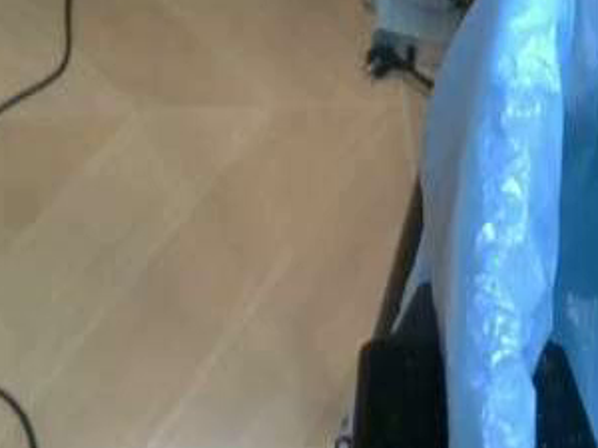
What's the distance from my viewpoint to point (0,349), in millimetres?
857 millimetres.
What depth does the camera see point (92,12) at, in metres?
1.053 metres.
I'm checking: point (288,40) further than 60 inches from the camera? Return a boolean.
False
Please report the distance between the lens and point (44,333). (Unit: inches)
34.1 inches.
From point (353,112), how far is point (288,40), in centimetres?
13.9 centimetres.
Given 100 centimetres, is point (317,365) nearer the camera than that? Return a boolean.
True
